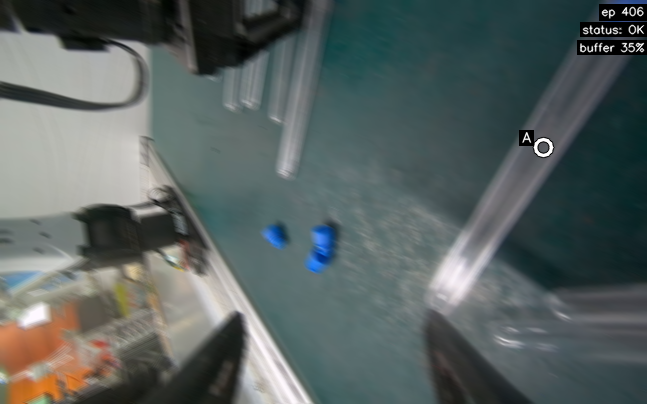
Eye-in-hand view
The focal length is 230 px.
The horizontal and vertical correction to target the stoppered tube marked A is 3.8 inches right and 2.4 inches up.
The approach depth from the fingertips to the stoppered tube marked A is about 1.6 inches.
